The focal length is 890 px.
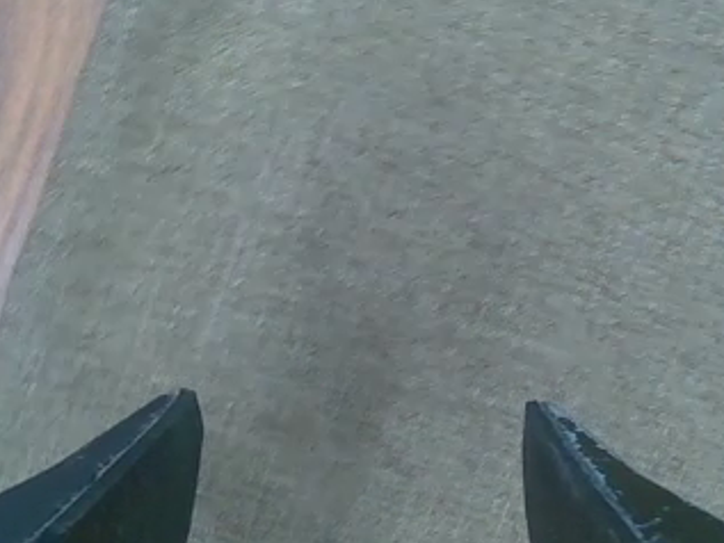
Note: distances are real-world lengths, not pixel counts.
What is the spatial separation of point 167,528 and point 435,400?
9.8 centimetres

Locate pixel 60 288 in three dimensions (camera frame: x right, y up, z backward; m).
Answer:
(-0.070, -0.004, -0.210)

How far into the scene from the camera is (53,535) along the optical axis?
0.09 m

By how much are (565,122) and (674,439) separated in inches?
3.25

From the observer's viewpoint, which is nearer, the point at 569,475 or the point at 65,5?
the point at 569,475

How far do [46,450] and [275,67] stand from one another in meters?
0.11

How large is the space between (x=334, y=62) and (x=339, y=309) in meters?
0.06

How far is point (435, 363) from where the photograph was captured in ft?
0.70

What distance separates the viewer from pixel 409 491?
218 millimetres

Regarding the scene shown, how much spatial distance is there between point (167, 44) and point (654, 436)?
148mm

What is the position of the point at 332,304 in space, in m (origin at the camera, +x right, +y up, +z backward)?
(-0.007, -0.008, -0.212)

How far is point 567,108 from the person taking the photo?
204 millimetres

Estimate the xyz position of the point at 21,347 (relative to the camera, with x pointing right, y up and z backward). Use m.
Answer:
(-0.079, -0.018, -0.211)

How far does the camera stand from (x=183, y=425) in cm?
13.7

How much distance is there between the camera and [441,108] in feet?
0.67

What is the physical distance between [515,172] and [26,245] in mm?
114

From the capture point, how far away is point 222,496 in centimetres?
21.8

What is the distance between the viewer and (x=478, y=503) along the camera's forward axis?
0.22m

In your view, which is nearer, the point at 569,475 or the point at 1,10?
the point at 569,475

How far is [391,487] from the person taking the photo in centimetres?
21.8
